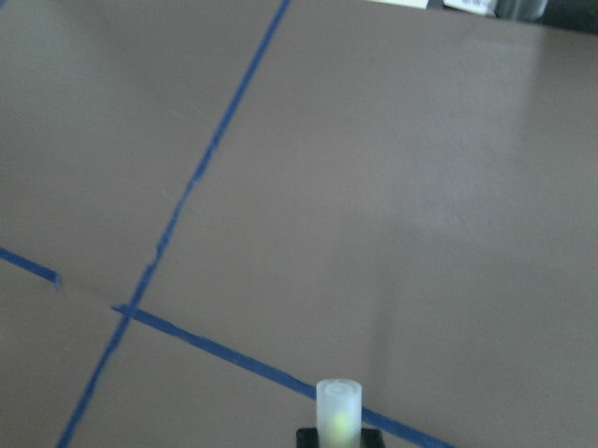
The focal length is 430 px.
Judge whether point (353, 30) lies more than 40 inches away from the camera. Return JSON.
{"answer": false}
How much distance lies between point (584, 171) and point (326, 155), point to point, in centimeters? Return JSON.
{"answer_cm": 22.9}
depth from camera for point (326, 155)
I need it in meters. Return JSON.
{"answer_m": 0.426}
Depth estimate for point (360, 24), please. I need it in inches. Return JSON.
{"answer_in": 18.8}
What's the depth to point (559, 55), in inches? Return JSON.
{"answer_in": 16.6}
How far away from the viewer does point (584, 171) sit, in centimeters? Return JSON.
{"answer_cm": 37.6}
